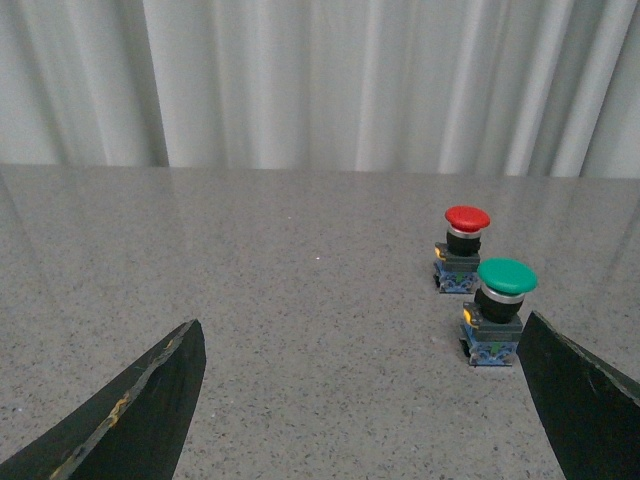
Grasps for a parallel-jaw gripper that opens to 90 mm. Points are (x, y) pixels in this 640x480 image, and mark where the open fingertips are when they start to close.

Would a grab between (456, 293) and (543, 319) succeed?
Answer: Yes

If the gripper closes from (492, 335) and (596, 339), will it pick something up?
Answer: No

